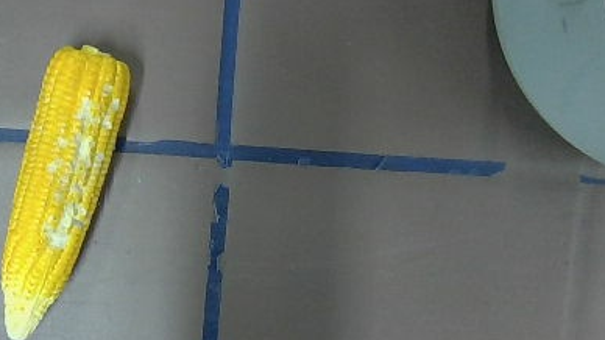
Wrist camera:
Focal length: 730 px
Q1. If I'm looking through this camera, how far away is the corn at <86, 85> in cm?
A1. 42.8

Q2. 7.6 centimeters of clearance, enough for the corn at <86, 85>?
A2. Yes

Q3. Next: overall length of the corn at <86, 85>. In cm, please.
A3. 18.9

